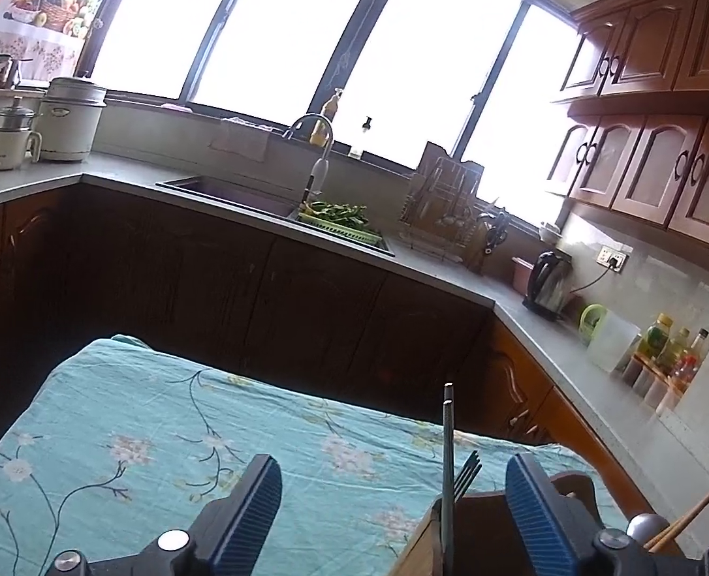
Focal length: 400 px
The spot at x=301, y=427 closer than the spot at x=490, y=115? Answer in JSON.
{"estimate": true}
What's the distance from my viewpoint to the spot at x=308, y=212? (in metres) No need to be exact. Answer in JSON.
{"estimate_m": 1.5}
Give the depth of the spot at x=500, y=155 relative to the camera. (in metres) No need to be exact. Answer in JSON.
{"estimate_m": 1.7}
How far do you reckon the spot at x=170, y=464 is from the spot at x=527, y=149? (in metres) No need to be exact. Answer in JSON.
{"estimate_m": 1.9}
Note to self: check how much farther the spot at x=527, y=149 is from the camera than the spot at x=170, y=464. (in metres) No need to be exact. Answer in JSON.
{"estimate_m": 1.4}
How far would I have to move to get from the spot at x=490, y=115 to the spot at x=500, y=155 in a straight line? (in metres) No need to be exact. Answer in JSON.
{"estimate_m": 0.2}
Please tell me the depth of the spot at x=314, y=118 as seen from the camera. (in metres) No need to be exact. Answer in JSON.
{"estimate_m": 1.6}
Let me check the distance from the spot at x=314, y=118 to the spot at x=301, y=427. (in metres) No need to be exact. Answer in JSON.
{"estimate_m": 1.5}
